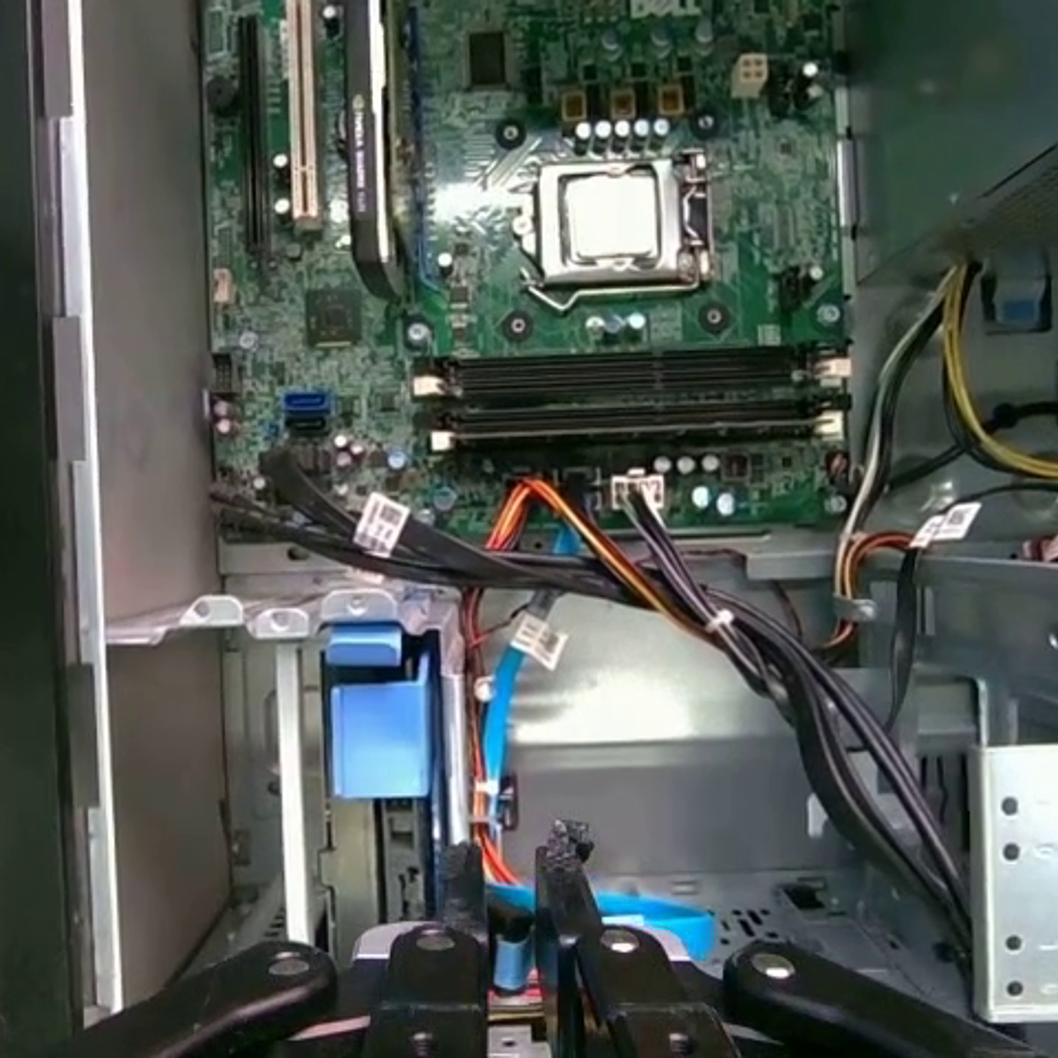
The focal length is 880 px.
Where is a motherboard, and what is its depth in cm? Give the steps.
Position in the image: (525, 236)
Edges: (212, 267), (840, 267)
Size in the image = 840 - 212 = 628 px
Physical size ~ 24.2 cm
Depth = focal length * physical size / size in the image = 880 * 24.2 / 628 = 33.9 cm
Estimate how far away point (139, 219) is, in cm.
27.0
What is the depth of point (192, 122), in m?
0.332
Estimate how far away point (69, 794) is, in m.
0.188
